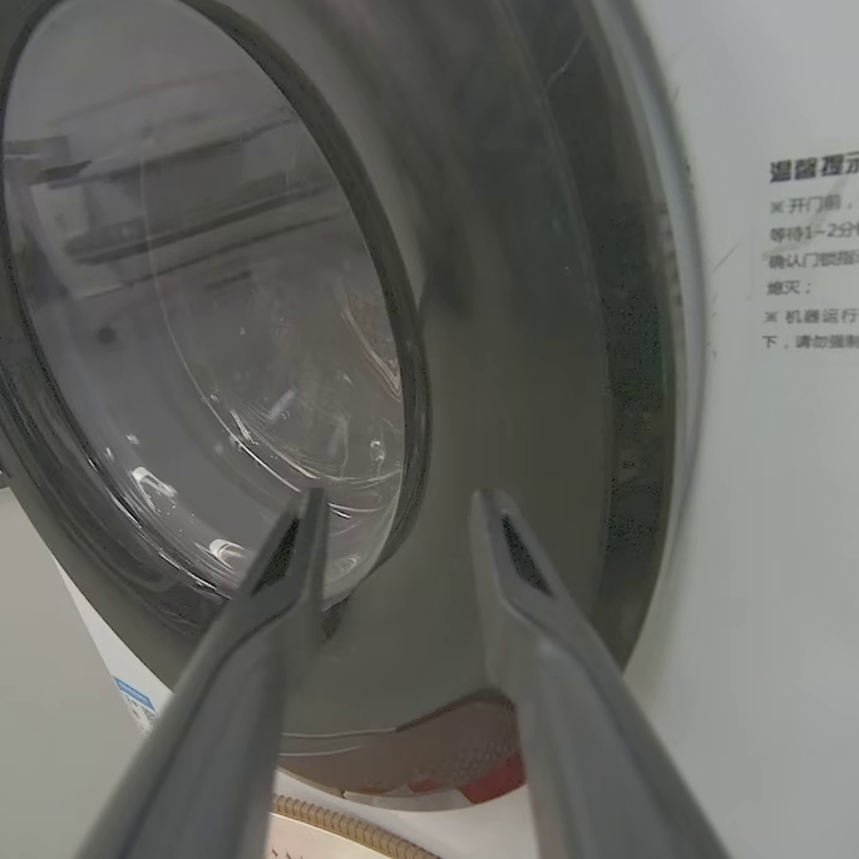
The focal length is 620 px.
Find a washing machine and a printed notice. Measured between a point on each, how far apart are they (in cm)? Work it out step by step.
Washing machine: at (399, 230), depth ≈ 18.9 cm
Printed notice: at (839, 211), depth ≈ 15.3 cm
Gap across the image ≈ 11.1 cm
Depth gap = 18.9 - 15.3 = 3.6 cm
Distance = √(gap across the image² + depth gap²) = √(11.1² + 3.6²) = 11.7 cm
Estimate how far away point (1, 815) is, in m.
0.698
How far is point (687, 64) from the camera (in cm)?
16.0
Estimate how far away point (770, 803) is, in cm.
24.3
